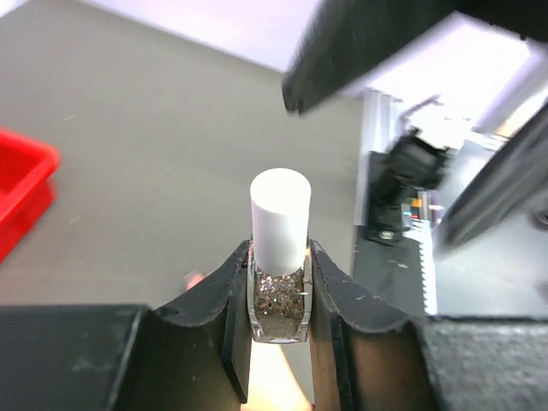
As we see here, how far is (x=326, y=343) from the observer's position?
73mm

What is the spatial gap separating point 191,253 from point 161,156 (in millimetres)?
171

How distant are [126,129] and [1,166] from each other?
0.175 metres

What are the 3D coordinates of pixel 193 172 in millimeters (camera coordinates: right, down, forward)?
(-131, -51, 513)

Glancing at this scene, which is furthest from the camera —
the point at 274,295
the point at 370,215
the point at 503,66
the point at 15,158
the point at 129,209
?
the point at 503,66

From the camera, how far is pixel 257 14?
666mm

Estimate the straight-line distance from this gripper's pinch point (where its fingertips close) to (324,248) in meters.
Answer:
0.355

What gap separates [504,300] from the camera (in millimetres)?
518

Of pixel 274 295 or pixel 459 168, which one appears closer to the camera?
pixel 274 295

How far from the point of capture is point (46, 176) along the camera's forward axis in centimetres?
36.8

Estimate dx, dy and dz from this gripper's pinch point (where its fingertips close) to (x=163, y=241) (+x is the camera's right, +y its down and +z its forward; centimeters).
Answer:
(-15.1, 2.7, 28.9)

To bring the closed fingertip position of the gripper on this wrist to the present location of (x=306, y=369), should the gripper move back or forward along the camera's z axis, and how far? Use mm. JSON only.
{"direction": "forward", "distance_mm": 242}

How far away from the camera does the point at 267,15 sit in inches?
26.11

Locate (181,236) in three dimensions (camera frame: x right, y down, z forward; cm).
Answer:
(-13.0, 4.1, 44.7)

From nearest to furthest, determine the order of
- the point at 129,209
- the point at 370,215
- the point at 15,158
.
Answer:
the point at 15,158 < the point at 129,209 < the point at 370,215

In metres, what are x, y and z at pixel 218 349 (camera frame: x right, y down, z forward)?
(-0.012, 0.028, 0.065)

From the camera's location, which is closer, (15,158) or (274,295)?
(274,295)

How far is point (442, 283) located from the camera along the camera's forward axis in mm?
507

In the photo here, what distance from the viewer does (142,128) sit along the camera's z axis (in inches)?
21.19

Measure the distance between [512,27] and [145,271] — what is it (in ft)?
1.341

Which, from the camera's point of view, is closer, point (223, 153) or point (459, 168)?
point (223, 153)

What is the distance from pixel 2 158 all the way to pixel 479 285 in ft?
2.230

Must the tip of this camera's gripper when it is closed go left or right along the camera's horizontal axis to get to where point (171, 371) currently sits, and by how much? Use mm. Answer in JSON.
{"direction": "left", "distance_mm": 16}

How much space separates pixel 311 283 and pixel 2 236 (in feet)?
1.285

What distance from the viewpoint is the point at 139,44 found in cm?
65.8

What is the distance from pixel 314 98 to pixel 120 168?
451 millimetres

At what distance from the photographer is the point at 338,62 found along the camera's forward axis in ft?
0.325
